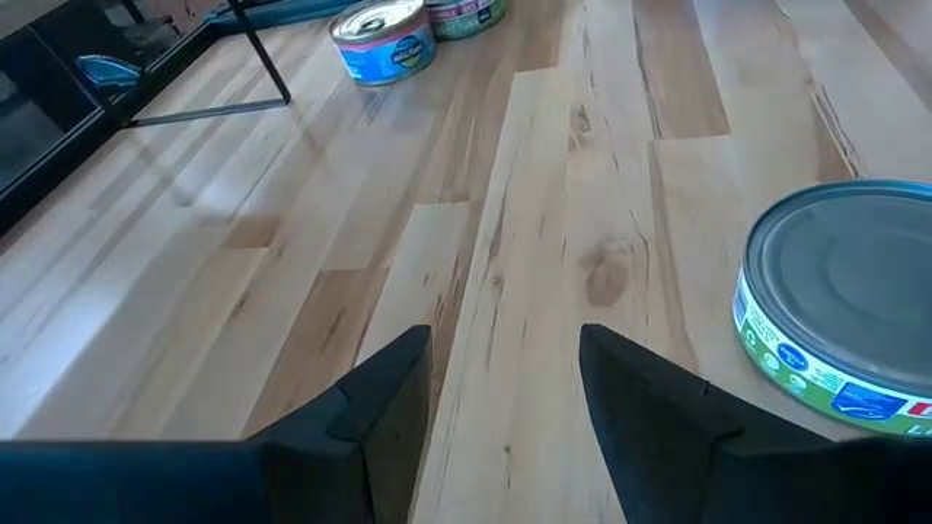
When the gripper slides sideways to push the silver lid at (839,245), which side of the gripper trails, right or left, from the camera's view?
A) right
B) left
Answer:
B
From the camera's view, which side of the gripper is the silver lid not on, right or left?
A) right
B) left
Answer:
B
